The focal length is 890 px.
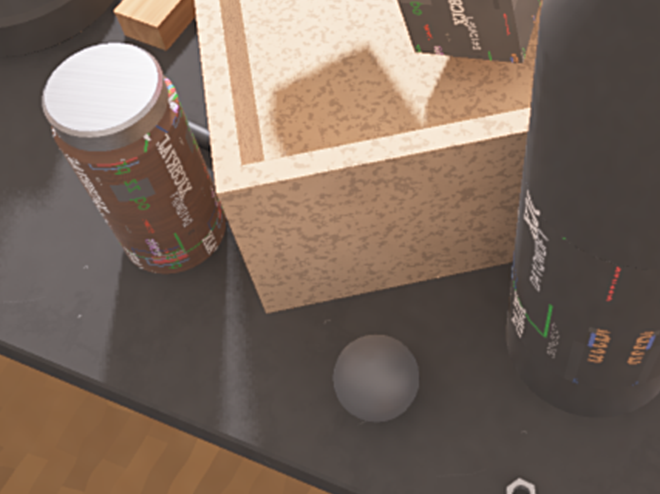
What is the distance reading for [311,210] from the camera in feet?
1.366

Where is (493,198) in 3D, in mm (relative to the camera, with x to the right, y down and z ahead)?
(81, -24, 433)

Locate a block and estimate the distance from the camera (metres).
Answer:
[159, 3], 0.597 metres

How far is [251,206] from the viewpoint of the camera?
405mm

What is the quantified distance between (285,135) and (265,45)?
7.8cm

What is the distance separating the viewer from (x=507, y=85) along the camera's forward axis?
552 mm

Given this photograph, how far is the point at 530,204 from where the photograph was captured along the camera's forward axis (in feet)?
1.098

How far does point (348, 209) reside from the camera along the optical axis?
420 millimetres

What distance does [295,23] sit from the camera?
601 mm

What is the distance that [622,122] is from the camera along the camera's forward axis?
251mm

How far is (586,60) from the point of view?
0.251m

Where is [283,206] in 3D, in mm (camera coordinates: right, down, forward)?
(-21, -19, 409)
